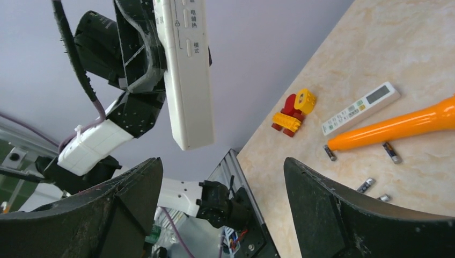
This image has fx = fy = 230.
Question: What is the position of the orange tube expressed in the camera frame? Axes: x right, y down, z forward. Answer in centimetres.
Answer: (28.0, -1.5, 31.4)

Question: Can you work out the 3D position of the white remote control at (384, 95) relative to the camera? Please use x right, y down, z forward and give the numbers in centimetres.
Answer: (28.2, -6.3, 41.3)

